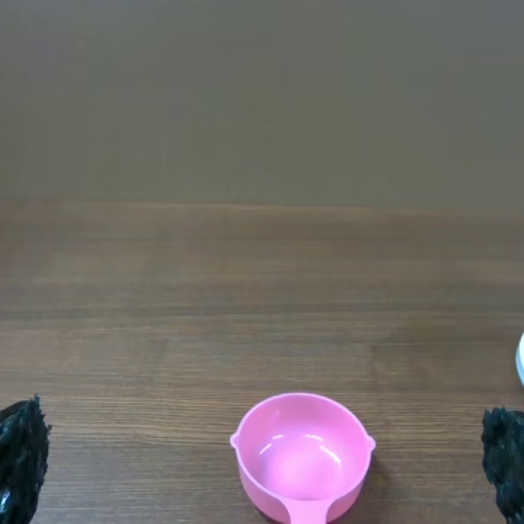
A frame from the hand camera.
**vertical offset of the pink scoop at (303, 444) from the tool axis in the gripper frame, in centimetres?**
down 15.5 centimetres

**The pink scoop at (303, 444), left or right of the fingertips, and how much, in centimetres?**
right 1.7 centimetres

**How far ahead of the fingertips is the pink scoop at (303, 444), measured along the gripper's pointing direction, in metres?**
0.140 metres

